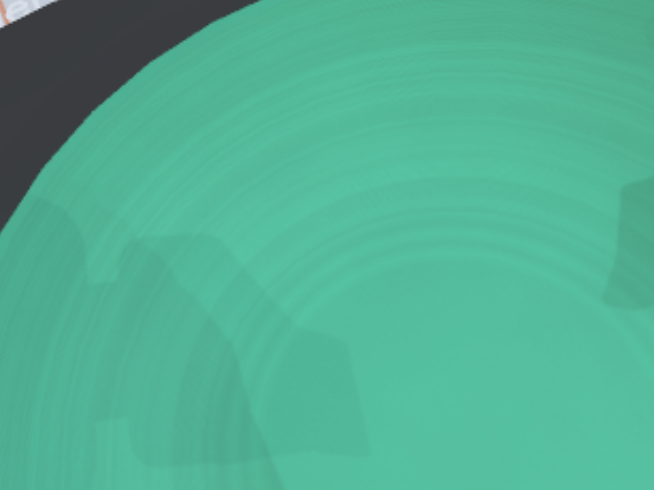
how far is the spot at 11,30 from the bowl located at 450,292 in real life
A rough figure will do. 6 inches
is the camera less than 20 inches away from the bowl located at 450,292 yes
What's the distance to the spot at 312,450 from the camera position? A rough figure will do. 7 inches
In terms of distance from the camera, does the spot at 612,184 exceed the spot at 11,30? no
